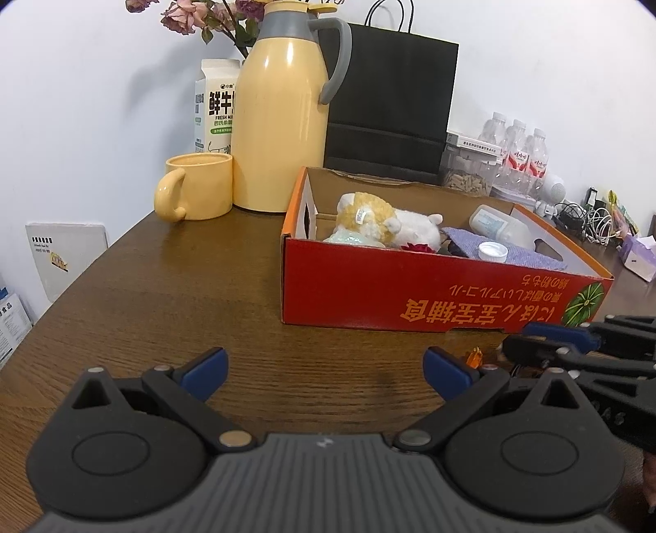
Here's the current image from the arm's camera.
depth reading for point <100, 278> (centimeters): 24.3
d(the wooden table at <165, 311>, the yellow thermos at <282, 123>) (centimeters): 27.4
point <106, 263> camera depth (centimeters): 26.6
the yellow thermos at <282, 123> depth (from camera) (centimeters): 35.9
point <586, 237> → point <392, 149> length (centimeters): 60.5
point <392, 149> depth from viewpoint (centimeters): 51.2
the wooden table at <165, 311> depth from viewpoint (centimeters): 21.9
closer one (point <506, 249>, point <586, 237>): point <506, 249>
